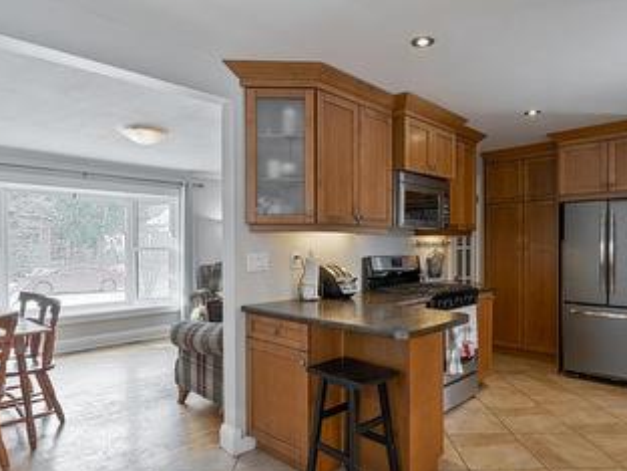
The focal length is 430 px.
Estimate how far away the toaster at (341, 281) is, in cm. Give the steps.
Endpoints: (319, 281), (357, 281)
Real size ≈ 28.7 cm
Apparent size = 357 - 319 = 38 px
Depth = focal length × real size / apparent size = 430 × 28.7 / 38 = 324.8 cm
